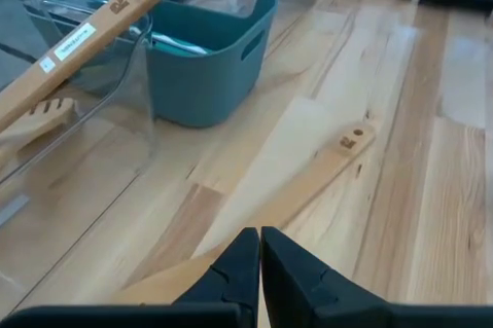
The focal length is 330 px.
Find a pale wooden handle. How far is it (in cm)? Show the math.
Position in the image: (110, 21)
Opposite edges: (30, 67), (51, 91)
Span in the image = sqrt((51 - 30)**2 + (91 - 67)**2) = 32 px
True span ~ 2.1 cm
Depth = focal length * true span / span in the image = 330 * 2.1 / 32 = 21.7 cm
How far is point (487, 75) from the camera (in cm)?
36.4
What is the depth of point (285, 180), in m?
0.265
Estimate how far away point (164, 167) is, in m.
0.273
